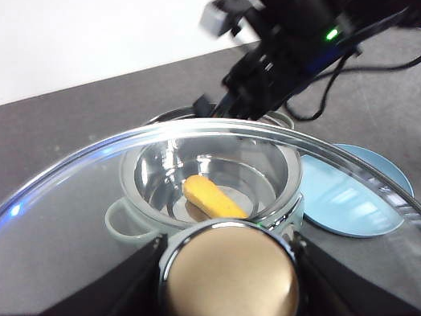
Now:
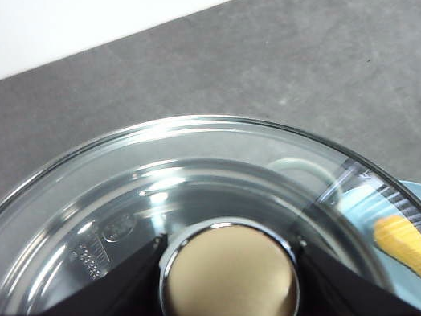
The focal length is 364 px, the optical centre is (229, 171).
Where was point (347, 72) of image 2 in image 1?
[335, 87]
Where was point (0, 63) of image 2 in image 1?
[110, 67]
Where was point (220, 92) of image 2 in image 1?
hidden
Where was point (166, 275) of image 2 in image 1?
moved
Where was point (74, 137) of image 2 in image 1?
[152, 111]
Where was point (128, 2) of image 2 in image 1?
[192, 35]
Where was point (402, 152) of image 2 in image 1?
[360, 135]
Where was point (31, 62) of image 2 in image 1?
[128, 68]
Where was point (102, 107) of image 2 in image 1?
[170, 96]
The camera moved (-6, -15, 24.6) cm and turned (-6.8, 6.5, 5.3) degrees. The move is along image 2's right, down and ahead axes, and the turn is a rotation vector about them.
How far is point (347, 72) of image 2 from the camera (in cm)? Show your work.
Same point in image 1: (335, 87)
Lens distortion: small
With the camera's turn undone = (335, 87) rotated by (6.8, -6.5, -5.3) degrees = (284, 35)
Disparity in x = 284 - 347 = -63 px
Pixels from centre = 284 - 229 = 55 px
Depth = (focal length * move right - pixels from centre * move ahead) / disparity = (364 * (-6) - 55 * 24.6) / (-63) = (-2184 - 1353) / (-63) = -3537 / (-63) = 56.1 cm
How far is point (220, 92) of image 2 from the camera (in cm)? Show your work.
Same point in image 1: hidden, so can't triangulate
Depth ≈ 53.3 cm
